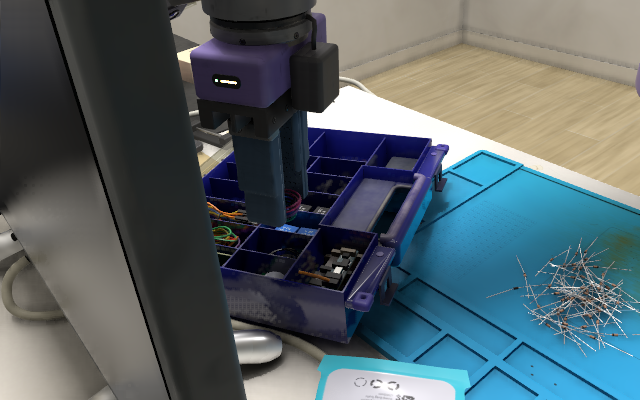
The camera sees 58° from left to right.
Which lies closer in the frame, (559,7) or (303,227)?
(303,227)

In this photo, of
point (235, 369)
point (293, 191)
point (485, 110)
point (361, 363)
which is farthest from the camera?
point (485, 110)

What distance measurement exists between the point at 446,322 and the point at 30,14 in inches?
14.50

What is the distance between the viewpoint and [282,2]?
324 millimetres

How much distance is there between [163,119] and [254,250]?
34.1 cm

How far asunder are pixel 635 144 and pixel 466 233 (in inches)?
77.88

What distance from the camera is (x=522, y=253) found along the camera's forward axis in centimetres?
50.2

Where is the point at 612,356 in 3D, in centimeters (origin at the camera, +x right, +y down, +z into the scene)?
(20.3, 10.9, 40.1)

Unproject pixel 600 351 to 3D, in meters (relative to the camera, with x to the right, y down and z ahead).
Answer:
(0.197, 0.107, 0.406)

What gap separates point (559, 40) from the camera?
9.334 ft

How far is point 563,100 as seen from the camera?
2561 mm

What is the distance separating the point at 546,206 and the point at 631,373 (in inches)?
8.05

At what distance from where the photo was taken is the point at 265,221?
41.5cm

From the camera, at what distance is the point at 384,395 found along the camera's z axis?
0.37m

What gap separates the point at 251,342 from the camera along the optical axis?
40.3 cm

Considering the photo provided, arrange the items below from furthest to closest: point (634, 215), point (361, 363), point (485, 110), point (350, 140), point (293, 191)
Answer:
point (485, 110) > point (350, 140) > point (634, 215) > point (293, 191) > point (361, 363)

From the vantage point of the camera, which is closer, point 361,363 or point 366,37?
point 361,363

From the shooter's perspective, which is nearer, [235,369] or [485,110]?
[235,369]

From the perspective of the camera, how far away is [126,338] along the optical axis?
0.725 ft

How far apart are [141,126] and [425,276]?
0.38 m

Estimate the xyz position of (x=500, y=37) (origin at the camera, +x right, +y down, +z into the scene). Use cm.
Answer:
(97.1, -87.4, 310.2)

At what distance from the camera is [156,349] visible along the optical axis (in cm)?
18.5

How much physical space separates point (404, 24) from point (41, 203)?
291.4 cm
